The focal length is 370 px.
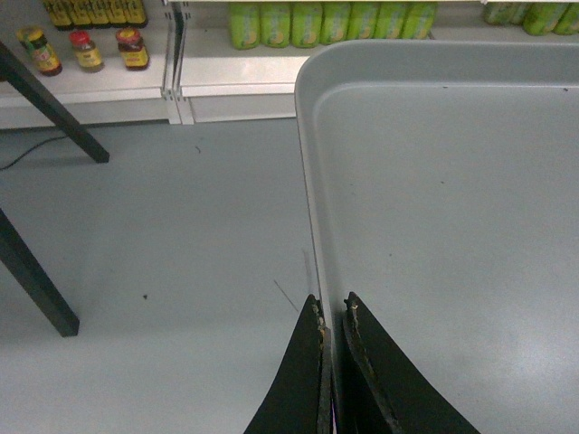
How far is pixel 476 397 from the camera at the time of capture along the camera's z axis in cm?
9.6

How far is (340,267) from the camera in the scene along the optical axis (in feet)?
0.361

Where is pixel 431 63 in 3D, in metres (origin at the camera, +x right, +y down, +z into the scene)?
(0.055, -0.066, 0.149)

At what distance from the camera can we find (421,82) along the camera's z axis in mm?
150

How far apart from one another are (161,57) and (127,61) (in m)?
0.119

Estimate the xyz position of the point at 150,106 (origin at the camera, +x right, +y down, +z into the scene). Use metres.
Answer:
(-0.471, -0.383, 1.179)

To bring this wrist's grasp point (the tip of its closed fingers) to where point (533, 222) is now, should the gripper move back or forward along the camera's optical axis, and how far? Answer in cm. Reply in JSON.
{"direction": "forward", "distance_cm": 3.2}

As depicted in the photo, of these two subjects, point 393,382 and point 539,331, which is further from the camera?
point 539,331

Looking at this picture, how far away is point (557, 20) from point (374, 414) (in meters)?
1.755

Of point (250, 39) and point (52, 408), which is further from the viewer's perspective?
point (250, 39)

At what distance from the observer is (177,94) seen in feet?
3.745

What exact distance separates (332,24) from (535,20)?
77.7 centimetres

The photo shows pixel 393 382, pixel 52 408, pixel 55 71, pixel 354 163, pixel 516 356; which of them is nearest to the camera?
pixel 393 382

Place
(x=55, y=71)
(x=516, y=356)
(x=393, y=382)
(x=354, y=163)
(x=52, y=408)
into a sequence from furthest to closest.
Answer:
(x=55, y=71) > (x=52, y=408) > (x=354, y=163) > (x=516, y=356) > (x=393, y=382)

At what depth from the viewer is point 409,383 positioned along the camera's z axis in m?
0.067

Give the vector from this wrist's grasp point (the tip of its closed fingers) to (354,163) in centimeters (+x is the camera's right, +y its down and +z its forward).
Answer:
(1.2, -4.5, 3.1)

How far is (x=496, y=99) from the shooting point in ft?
0.531

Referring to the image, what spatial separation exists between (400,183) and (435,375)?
6.6 cm

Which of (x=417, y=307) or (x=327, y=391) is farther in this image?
(x=417, y=307)

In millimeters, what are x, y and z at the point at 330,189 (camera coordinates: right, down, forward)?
(11, -12, 121)

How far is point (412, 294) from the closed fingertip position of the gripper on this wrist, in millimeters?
28

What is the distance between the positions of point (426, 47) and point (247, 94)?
1.083m

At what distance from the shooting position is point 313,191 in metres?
0.118

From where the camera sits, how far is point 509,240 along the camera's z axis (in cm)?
12.7

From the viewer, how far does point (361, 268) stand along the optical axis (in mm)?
116

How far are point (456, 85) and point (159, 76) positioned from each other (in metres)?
1.171

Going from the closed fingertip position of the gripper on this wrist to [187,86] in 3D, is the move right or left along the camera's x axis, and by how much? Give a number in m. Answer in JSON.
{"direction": "left", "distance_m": 0.342}
